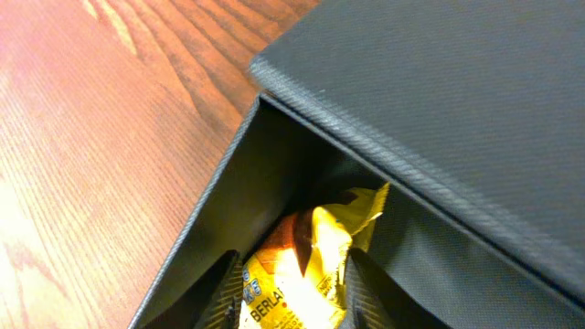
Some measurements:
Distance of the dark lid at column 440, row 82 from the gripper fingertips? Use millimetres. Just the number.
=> 70
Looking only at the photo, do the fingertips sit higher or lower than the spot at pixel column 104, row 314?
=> higher
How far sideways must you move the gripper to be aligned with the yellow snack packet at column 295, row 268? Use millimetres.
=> right: 2
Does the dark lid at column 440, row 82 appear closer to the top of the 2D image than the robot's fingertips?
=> yes
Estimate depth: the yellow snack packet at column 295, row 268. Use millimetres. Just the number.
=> 107
